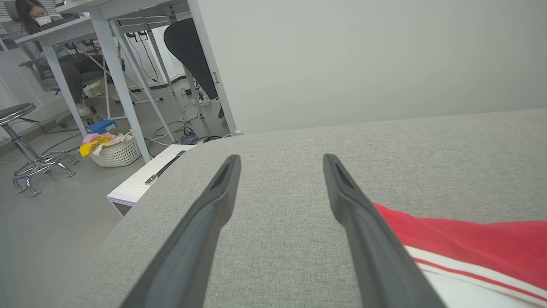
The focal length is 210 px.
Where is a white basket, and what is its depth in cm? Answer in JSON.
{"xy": [118, 155], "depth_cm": 119.0}
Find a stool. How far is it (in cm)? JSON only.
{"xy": [40, 163], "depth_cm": 128.7}
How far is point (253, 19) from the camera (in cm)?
55.8
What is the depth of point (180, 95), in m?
2.420
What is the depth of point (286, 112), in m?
0.699
